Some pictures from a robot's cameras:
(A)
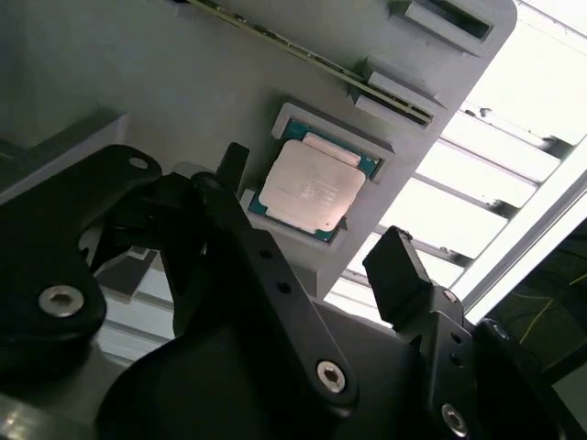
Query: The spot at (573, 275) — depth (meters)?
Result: approximately 1.216 m
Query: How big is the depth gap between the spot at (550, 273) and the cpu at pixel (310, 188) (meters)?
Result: approximately 1.036 m
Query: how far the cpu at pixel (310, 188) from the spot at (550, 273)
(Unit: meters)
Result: approximately 1.365 m
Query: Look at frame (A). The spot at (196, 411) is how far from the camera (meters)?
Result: approximately 0.055 m
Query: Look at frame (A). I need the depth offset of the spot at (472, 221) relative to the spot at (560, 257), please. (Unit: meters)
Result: approximately -0.967 m
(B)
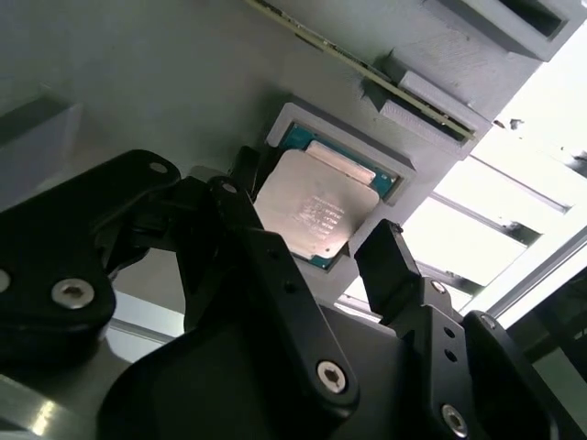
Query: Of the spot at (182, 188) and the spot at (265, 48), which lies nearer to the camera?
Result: the spot at (182, 188)
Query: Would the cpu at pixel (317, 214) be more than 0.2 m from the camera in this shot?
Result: no
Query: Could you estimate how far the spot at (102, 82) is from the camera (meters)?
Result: approximately 0.133 m
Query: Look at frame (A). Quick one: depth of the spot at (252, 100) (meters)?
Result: approximately 0.171 m
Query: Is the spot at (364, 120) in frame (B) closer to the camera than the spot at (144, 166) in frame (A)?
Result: no
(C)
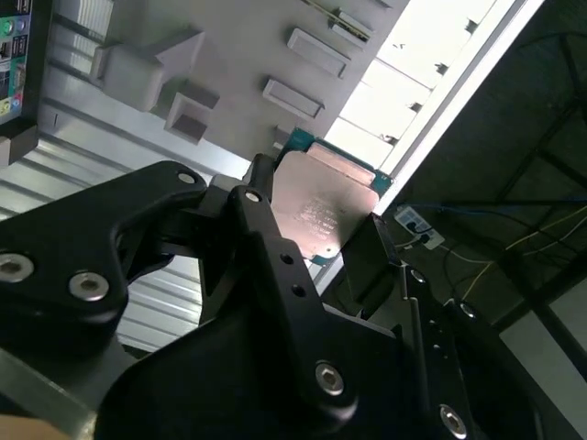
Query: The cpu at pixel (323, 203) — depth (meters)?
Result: approximately 0.145 m
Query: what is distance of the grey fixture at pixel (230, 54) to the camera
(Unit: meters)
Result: approximately 0.325 m
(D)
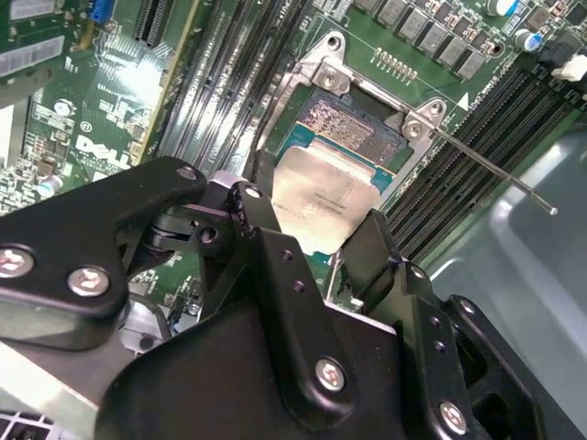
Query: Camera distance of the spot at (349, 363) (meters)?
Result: approximately 0.066 m
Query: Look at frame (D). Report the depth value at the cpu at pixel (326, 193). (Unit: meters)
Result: approximately 0.143 m
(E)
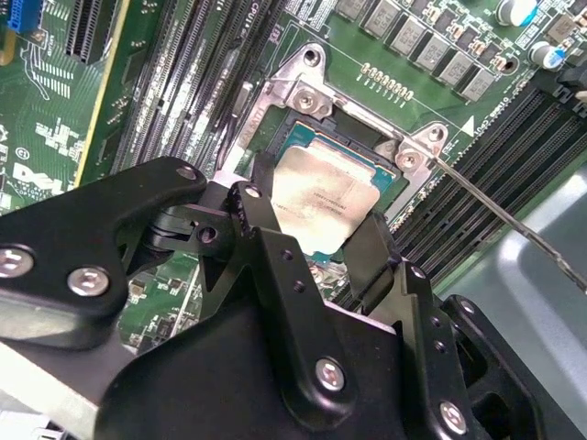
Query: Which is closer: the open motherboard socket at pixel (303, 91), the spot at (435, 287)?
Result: the open motherboard socket at pixel (303, 91)
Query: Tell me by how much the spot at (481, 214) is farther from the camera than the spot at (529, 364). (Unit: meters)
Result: approximately 0.023 m
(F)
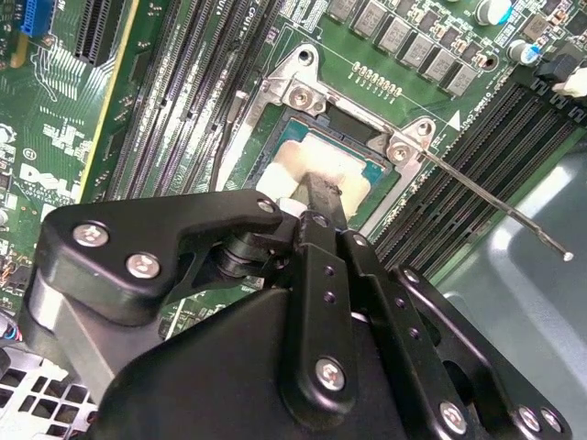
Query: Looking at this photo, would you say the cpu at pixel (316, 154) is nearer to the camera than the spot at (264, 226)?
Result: no
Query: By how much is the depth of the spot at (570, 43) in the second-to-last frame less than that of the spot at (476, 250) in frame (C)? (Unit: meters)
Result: 1.339 m
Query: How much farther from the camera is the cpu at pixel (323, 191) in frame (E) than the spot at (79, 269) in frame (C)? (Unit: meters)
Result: 0.083 m
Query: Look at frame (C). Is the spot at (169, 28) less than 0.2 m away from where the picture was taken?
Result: no
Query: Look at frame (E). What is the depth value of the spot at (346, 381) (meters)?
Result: approximately 0.062 m
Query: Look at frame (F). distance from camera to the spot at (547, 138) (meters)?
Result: approximately 0.152 m
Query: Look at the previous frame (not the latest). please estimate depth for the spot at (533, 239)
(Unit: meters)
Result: approximately 0.102 m
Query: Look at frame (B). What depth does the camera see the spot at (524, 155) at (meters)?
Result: approximately 0.155 m
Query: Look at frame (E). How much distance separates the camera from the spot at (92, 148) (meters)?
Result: approximately 0.112 m
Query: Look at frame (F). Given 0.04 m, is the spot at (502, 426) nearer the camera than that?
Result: no
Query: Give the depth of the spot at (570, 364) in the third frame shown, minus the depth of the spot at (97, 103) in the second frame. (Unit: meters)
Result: 1.297 m
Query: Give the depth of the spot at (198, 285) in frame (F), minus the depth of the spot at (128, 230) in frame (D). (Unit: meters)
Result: 0.020 m
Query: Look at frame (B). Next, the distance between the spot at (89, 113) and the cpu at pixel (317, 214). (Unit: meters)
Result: approximately 0.097 m
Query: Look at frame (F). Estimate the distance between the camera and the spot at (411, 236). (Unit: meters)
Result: approximately 0.177 m
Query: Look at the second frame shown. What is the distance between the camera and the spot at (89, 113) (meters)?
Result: approximately 0.139 m
